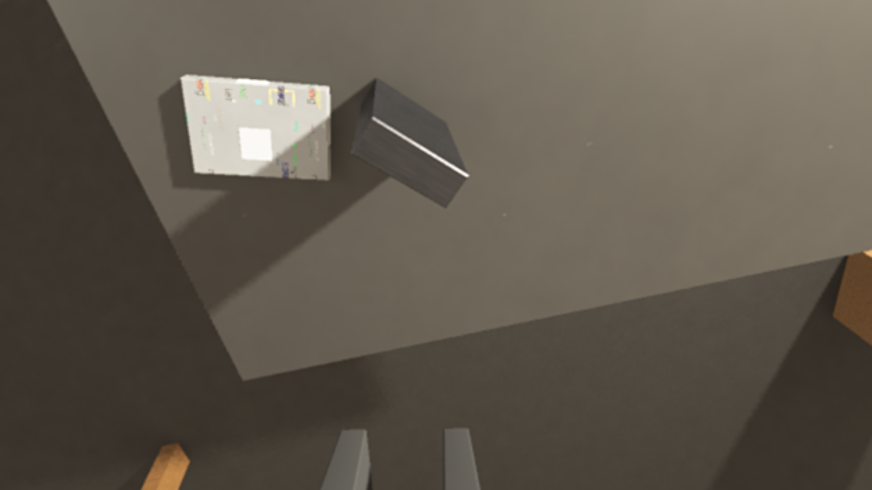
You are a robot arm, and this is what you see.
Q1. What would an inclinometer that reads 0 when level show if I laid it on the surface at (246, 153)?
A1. ~0 deg

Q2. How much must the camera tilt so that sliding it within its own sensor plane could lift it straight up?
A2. ~62 deg

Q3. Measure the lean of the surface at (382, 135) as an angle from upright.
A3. ~89 deg

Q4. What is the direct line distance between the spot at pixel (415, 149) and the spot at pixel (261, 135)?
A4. ~17 cm

